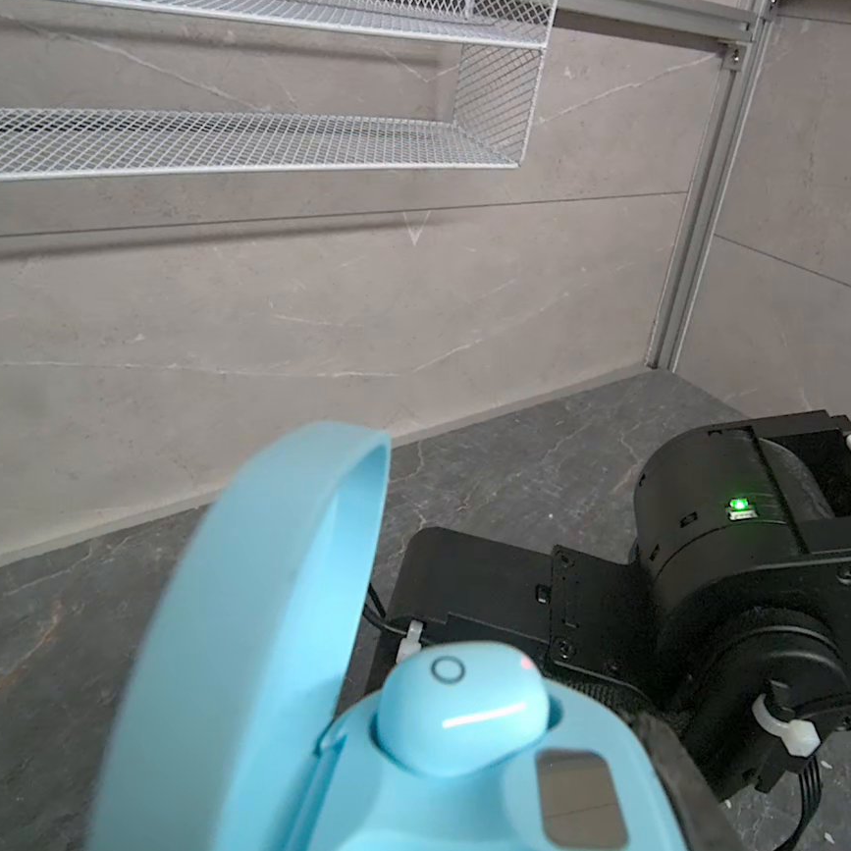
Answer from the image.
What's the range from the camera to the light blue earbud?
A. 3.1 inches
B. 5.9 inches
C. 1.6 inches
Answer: A
